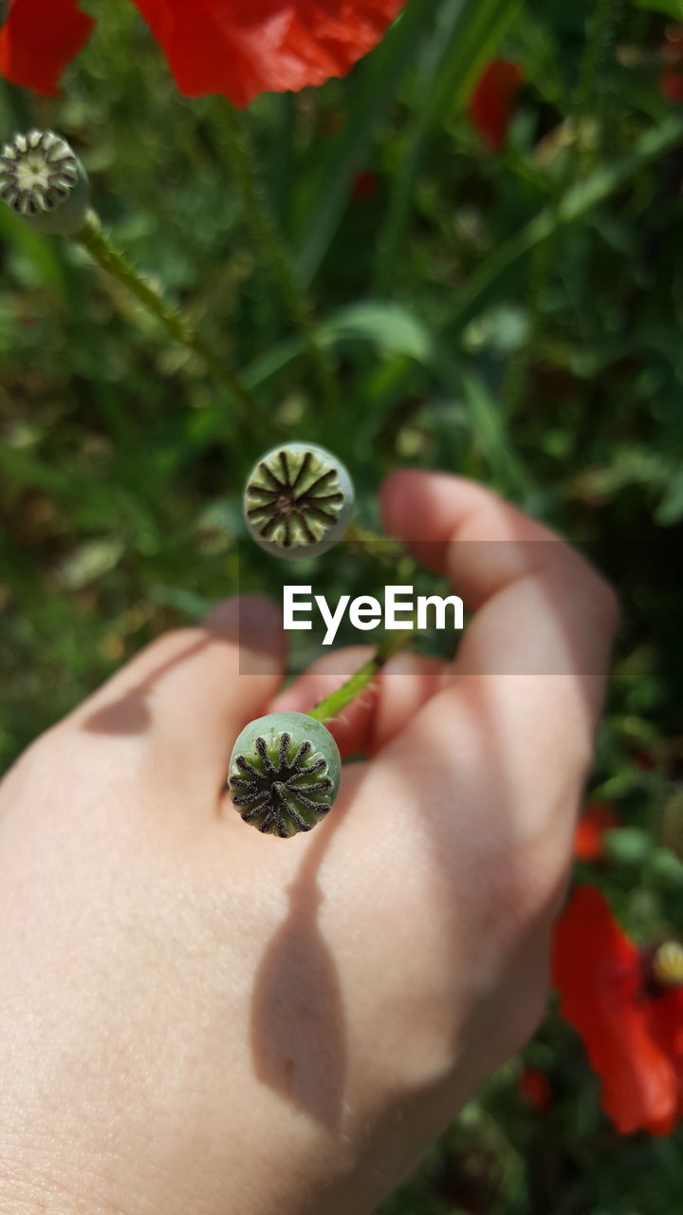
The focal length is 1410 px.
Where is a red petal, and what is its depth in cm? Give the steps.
Location: (612, 1015)
Edge pixels: (575, 890), (655, 1133)
Span in the image = √((655 − 575)² + (1133 − 890)²) = 256 px
Real span ≈ 4.4 cm
Depth = focal length × real span / span in the image = 1410 × 4.4 / 256 = 24.2 cm
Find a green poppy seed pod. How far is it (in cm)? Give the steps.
Location: (285, 773)
Edge pixels: (272, 833), (295, 714)
Span in the image = √((295 − 272)² + (833 − 714)²) = 121 px
Real span ≈ 1.3 cm
Depth = focal length × real span / span in the image = 1410 × 1.3 / 121 = 15.1 cm
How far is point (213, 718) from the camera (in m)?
0.208
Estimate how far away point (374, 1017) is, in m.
0.180
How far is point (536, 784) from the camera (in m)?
0.194
